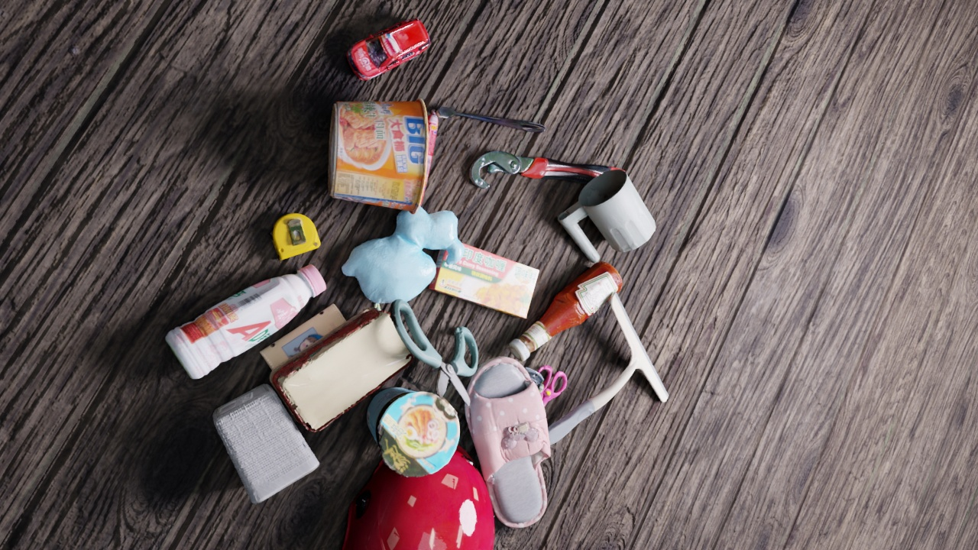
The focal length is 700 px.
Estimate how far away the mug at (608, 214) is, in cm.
108.7
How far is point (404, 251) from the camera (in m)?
0.939
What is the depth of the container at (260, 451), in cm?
88.0
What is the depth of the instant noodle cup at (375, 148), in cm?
90.3
